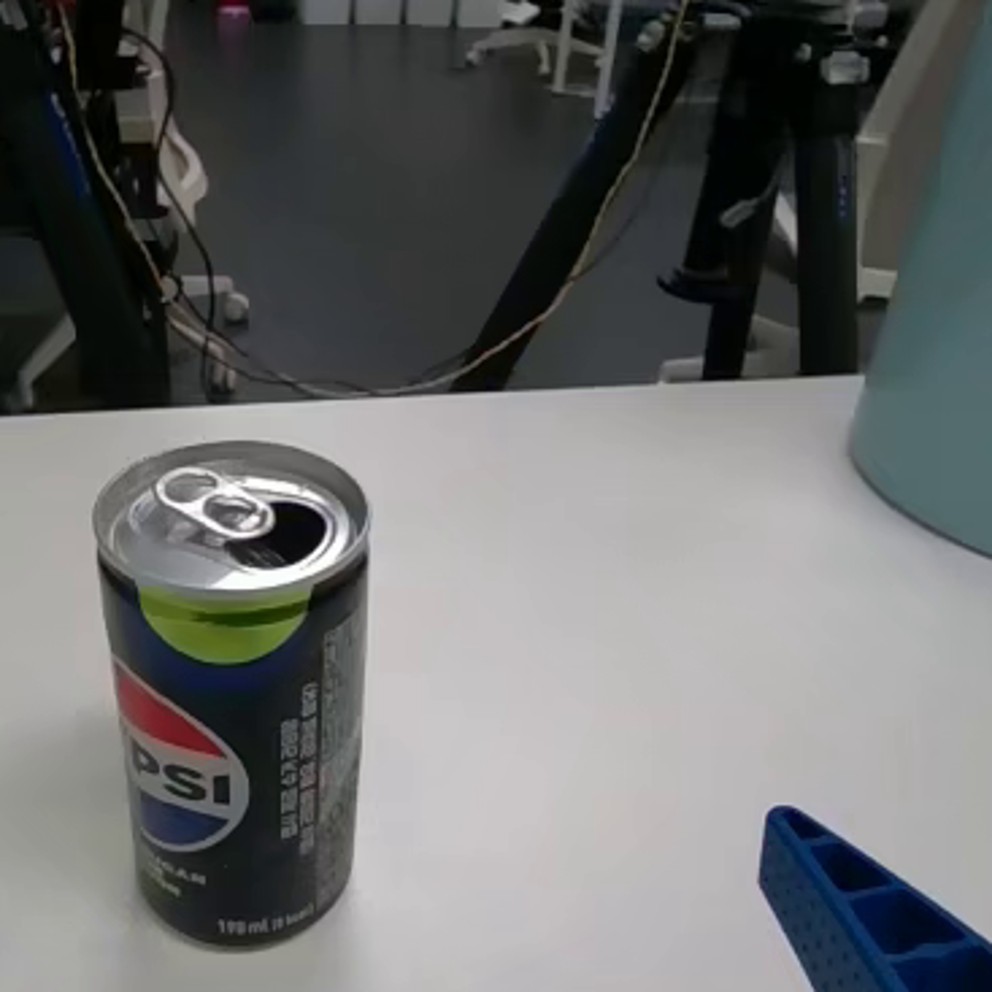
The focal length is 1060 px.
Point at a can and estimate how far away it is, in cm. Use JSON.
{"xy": [236, 612], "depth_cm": 18.4}
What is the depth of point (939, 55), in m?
1.641
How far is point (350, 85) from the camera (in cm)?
482.8
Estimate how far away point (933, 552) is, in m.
0.386
